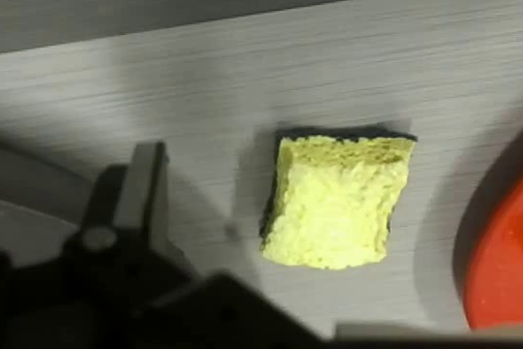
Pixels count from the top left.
To pick up the yellow sponge, how wide is it across? Roughly is fine. Answer: Approx. 5 centimeters
